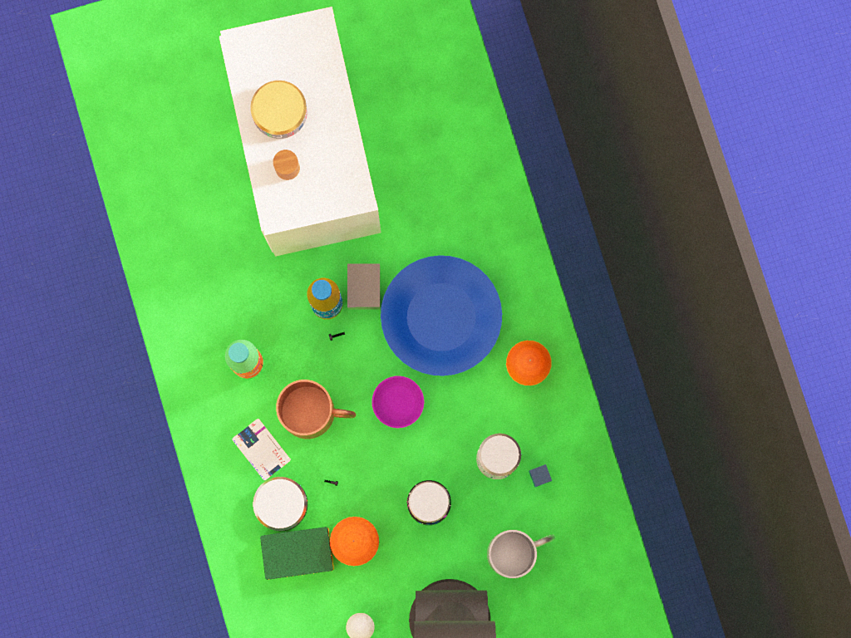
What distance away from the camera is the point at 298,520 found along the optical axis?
2930 mm

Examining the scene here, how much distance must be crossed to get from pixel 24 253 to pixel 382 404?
108.5 cm

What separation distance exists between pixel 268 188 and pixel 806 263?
135.1 centimetres

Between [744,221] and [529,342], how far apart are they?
22.33 inches

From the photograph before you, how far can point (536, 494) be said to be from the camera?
9.739 ft

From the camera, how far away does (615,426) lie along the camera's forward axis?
3.688 m

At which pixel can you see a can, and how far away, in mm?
[499,456], 2855 mm

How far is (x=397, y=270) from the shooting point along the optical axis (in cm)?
301.6

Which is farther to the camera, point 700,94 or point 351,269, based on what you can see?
point 351,269

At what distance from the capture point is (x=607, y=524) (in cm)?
296.2

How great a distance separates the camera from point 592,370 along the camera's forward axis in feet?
12.146

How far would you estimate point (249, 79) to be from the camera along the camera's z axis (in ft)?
9.361

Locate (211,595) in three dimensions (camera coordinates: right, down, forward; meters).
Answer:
(-0.420, 0.542, 3.644)

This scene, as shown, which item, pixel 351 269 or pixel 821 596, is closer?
pixel 821 596

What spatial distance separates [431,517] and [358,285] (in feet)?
1.306

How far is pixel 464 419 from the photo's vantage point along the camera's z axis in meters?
2.984

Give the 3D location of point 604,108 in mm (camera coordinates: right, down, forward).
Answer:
(307, -361, 3181)

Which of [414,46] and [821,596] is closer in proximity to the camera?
[821,596]
